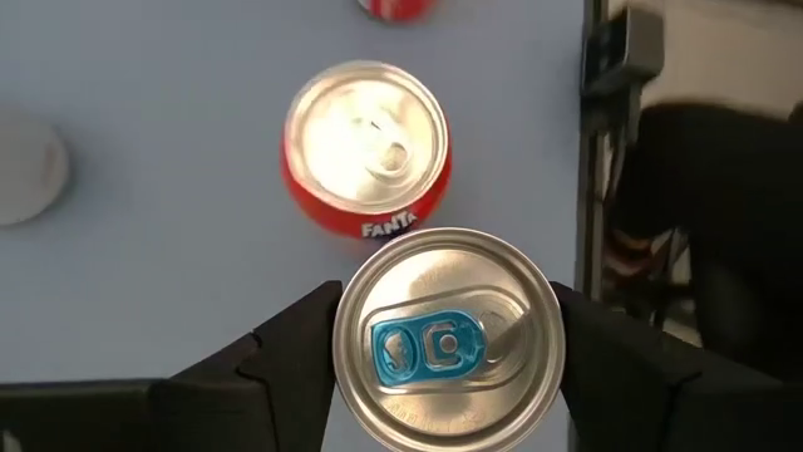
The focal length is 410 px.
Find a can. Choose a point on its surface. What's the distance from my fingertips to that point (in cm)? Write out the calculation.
Where the fingertips would meet: pixel (443, 300), depth ~ 11.0 cm
Can: pixel (449, 340), depth ~ 8.4 cm
Ahead = object depth - fingertip depth = 8.4 - 11.0 = -2.6 cm
Right of the fingertips ~ -0.1 cm
Down from the fingertips ~ 0.4 cm
Total distance = sqrt(ahead**2 + right**2 + down**2) = sqrt((-2.6)**2 + (-0.1)**2 + 0.4**2) = 2.6 cm
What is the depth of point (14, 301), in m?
0.208
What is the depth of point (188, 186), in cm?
23.2
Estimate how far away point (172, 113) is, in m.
0.237
